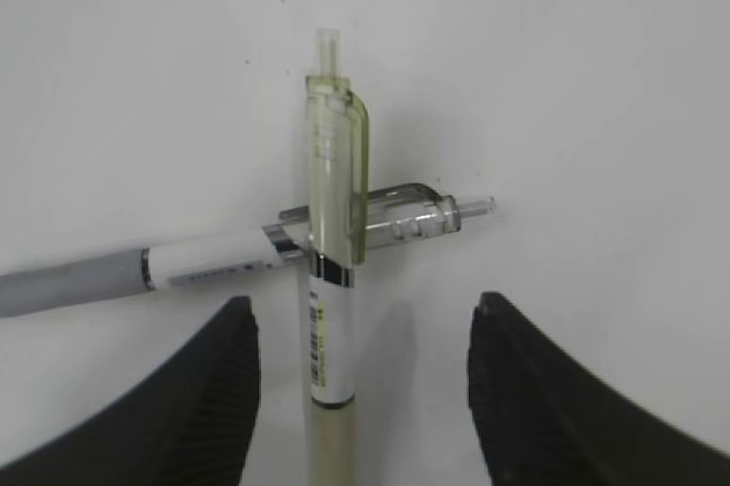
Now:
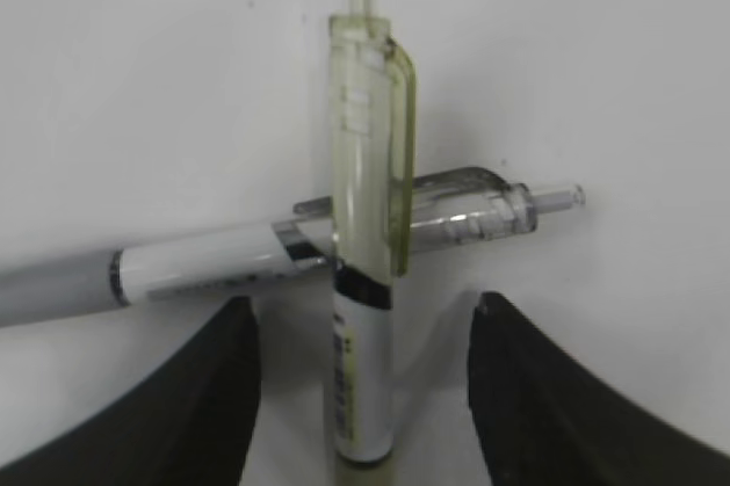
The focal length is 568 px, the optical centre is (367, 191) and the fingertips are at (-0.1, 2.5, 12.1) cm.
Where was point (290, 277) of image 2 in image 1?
[277, 266]
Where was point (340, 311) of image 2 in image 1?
[314, 289]
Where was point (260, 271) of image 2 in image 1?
[254, 262]
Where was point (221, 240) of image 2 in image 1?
[224, 239]
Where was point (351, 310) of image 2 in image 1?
[322, 288]
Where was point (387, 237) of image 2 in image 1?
[349, 235]
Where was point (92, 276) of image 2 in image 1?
[127, 267]
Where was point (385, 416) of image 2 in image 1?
[349, 368]
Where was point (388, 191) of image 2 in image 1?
[349, 202]
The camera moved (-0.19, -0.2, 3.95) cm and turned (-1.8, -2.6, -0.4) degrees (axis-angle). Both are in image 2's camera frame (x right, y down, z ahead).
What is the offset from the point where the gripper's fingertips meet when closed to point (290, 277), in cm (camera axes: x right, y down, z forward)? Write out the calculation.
Same point in image 1: (277, 266)
Lens distortion: small
Without the rotation = (277, 266) rotated by (1.8, 2.6, 0.4) degrees = (303, 247)
Disparity in y = 247 − 277 = -30 px
Pixels from centre = 247 − 191 = 56 px
Depth = (focal length × move down − pixels from centre × move ahead) / disparity = (568 × (-0.2) − 56 × 3.95) / (-30) = (-113.6 − 221.2) / (-30) = -334.8 / (-30) = 11.2 cm
Right of the camera = (x − centre x) × depth / focal length = (290 − 367) × 11.2 / 568 = -1.5 cm
Down from the camera = (y − centre y) × depth / focal length = (277 − 191) × 11.2 / 568 = 1.7 cm
Offset = (right, down, depth) − fingertips = (-1.5, 1.7, 11.2) − (-0.1, 2.5, 12.1) = (-1.4, -0.8, -0.9) cm
Would the fingertips close on that exact spot? maybe
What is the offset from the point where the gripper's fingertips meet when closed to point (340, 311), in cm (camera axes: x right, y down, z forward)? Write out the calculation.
Same point in image 1: (314, 289)
Lens distortion: small
Without the rotation = (314, 289) rotated by (1.8, 2.6, 0.4) degrees = (339, 270)
Disparity in y = 270 − 311 = -41 px
Pixels from centre = 270 − 191 = 79 px
Depth = (focal length × move down − pixels from centre × move ahead) / disparity = (568 × (-0.2) − 79 × 3.95) / (-41) = (-113.6 − 312.05) / (-41) = -425.65 / (-41) = 10.4 cm
Right of the camera = (x − centre x) × depth / focal length = (340 − 367) × 10.4 / 568 = -0.5 cm
Down from the camera = (y − centre y) × depth / focal length = (311 − 191) × 10.4 / 568 = 2.2 cm
Offset = (right, down, depth) − fingertips = (-0.5, 2.2, 10.4) − (-0.1, 2.5, 12.1) = (-0.4, -0.3, -1.7) cm
Would the fingertips close on that exact spot? maybe
